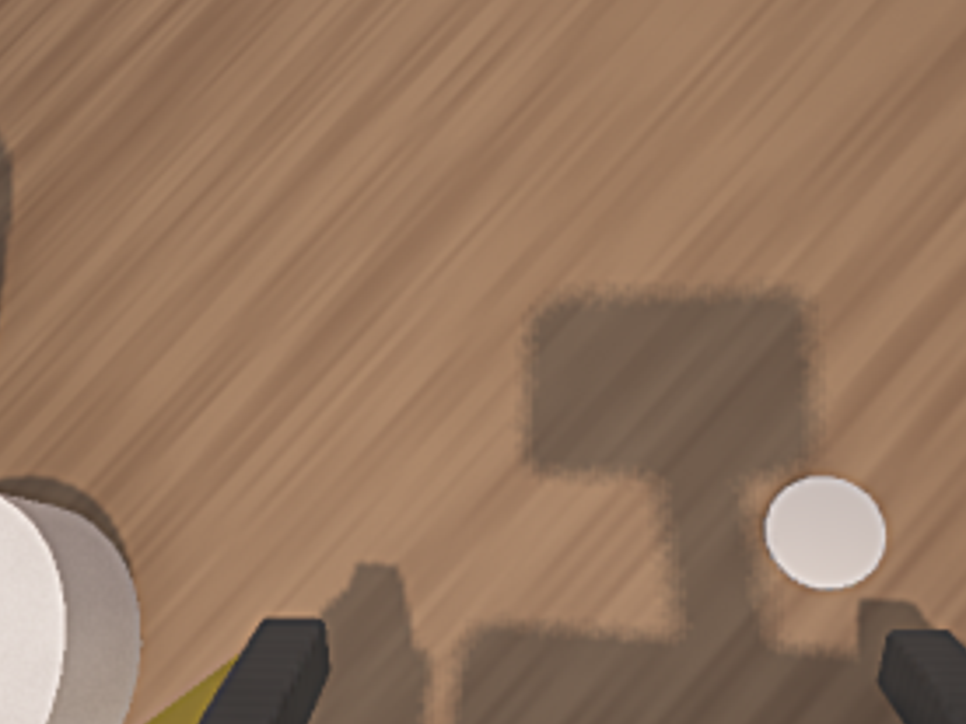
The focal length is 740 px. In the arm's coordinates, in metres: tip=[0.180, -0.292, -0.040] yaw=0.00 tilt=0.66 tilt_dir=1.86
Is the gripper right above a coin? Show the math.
Coin: pixel (824, 533)
Spot straight below the gripper: (620, 652)
Error right in the image: about 0.035 m
Error up in the image: about 0.020 m
Image right, in the arm's axes = (cos(yaw), sin(yaw)) = (cos(0.00), sin(0.00)) = (1.000, 0.000)
Image up, in the arm's axes = (-sin(yaw), cos(yaw)) = (0.000, 1.000)
Move = error right * image right + error up * image up = 0.035 * (1.000, 0.000) + 0.020 * (0.000, 1.000) = (0.035, 0.020) m
New position = tip + move = (0.180, -0.292) + (0.035, 0.020) = (0.215, -0.272) m
Distance to move = sqrt(0.035^2 + 0.020^2) = 0.040 m
Lined up (within 0.02 m)? 0.040 >= 0.02, so no
